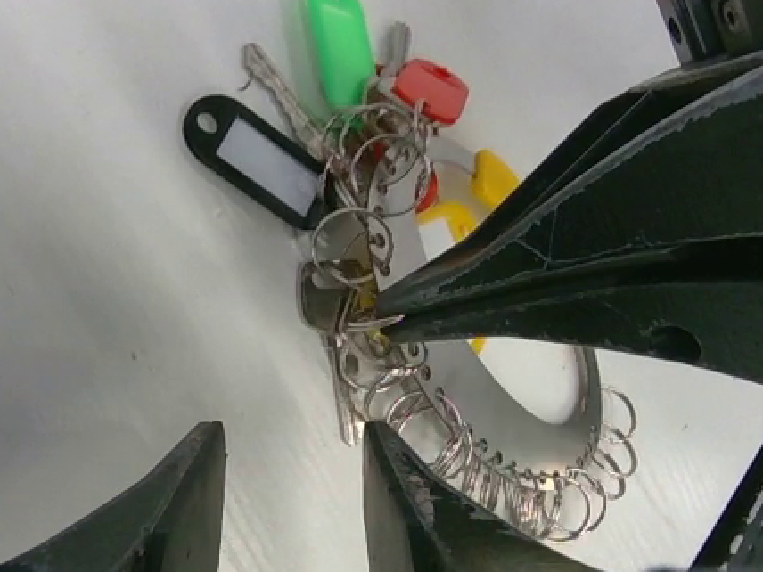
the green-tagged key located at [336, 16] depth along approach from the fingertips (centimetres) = 12.3
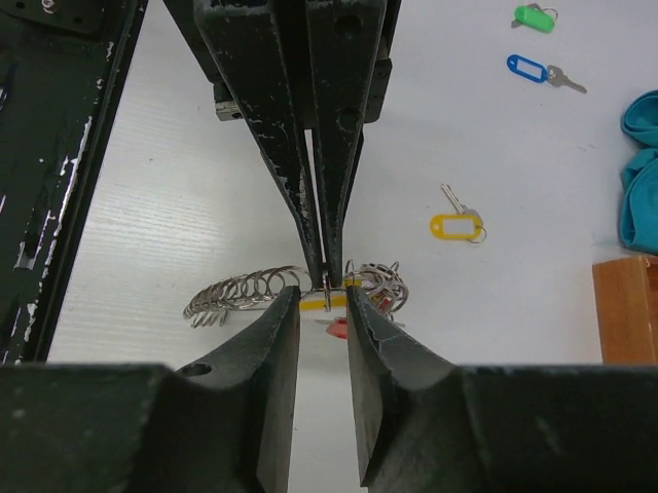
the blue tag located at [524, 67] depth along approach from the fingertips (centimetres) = 33.6
